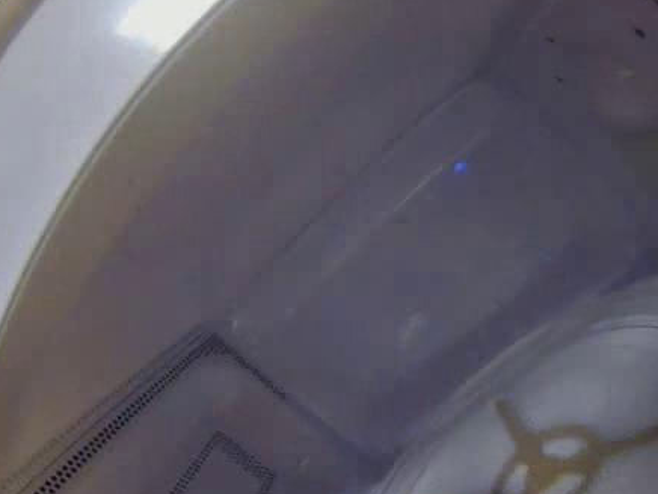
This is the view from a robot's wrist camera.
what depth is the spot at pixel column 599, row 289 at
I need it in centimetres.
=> Close to 27.2 cm.
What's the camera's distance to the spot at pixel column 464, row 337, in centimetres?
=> Approximately 30.2 cm.
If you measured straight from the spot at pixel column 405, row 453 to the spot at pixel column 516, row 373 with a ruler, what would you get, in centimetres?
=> Around 9.3 cm.
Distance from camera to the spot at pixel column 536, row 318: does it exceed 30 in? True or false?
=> false
